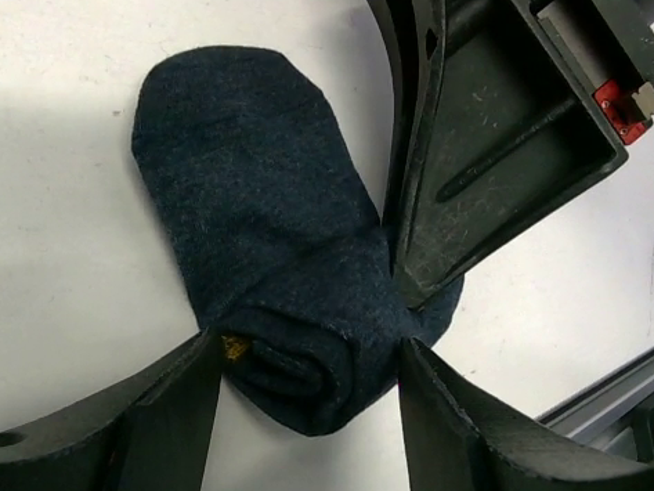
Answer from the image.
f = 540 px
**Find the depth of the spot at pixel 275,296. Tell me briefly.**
The depth of the spot at pixel 275,296 is 14.9 cm.

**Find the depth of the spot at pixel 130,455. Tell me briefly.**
The depth of the spot at pixel 130,455 is 8.3 cm.

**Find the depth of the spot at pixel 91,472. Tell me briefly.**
The depth of the spot at pixel 91,472 is 7.0 cm.

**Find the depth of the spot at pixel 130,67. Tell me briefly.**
The depth of the spot at pixel 130,67 is 15.7 cm.

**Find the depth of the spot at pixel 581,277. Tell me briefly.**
The depth of the spot at pixel 581,277 is 31.6 cm.

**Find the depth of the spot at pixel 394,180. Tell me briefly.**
The depth of the spot at pixel 394,180 is 19.1 cm.

